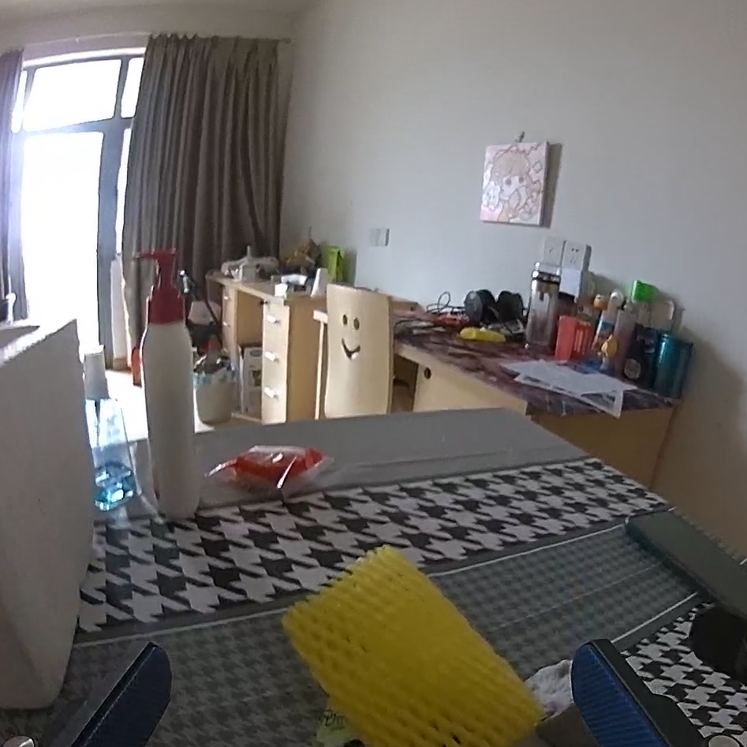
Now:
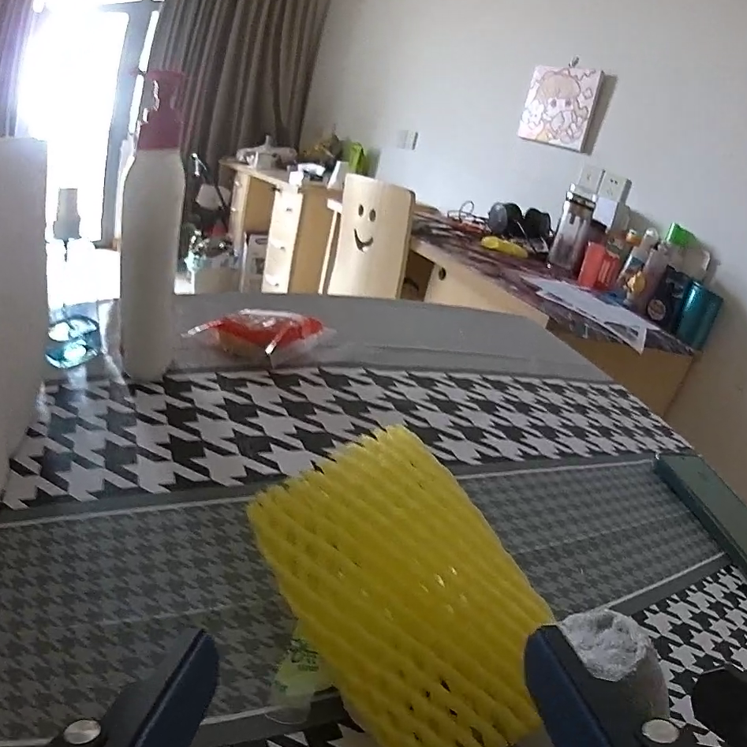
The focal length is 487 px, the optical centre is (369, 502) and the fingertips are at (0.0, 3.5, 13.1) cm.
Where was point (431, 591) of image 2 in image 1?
[419, 663]
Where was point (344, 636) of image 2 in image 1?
[360, 701]
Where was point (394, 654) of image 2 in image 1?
[397, 709]
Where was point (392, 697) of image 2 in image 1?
[399, 740]
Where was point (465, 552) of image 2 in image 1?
[441, 632]
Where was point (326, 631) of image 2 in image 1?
[348, 699]
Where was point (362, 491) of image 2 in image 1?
[363, 598]
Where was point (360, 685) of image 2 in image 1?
[374, 733]
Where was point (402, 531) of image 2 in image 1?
[393, 622]
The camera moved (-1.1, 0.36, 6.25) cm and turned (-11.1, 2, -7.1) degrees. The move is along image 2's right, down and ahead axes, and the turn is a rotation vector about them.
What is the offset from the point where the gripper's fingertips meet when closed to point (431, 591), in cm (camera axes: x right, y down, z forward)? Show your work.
In image 1: (419, 663)
Lens distortion: small
Corrected for the turn = (419, 663) rotated by (11.1, -2, 7.1) degrees = (386, 567)
Shift in x = 386 - 431 = -45 px
Pixels from centre = 386 - 369 = 17 px
Depth = (focal length * move right - pixels from centre * move ahead) / shift = (487 * (-1.1) - 17 * 6.25) / (-45) = (-535.7 - 106.25) / (-45) = -641.95 / (-45) = 14.3 cm
Right of the camera = (x - centre x) * depth / focal length = (431 - 369) * 14.3 / 487 = 1.8 cm
Down from the camera = (y - centre y) * depth / focal length = (591 - 502) * 14.3 / 487 = 2.6 cm
From the fingertips = (right, down, depth) - fingertips = (1.8, 2.6, 14.3) - (0.0, 3.5, 13.1) = (1.8, -0.9, 1.2) cm
Is that point where the fingertips would close? maybe
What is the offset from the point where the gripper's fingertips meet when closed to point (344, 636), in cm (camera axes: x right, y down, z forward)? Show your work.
In image 1: (360, 701)
Lens distortion: too large to triangulate
Estimated depth: about 13.7 cm
Right of the camera = (x - centre x) * depth / focal length = (344 - 369) * 13.7 / 487 = -0.7 cm
Down from the camera = (y - centre y) * depth / focal length = (636 - 502) * 13.7 / 487 = 3.8 cm
From the fingertips = (right, down, depth) - fingertips = (-0.7, 3.8, 13.7) - (0.0, 3.5, 13.1) = (-0.7, 0.3, 0.6) cm
Is that point where the fingertips would close? maybe
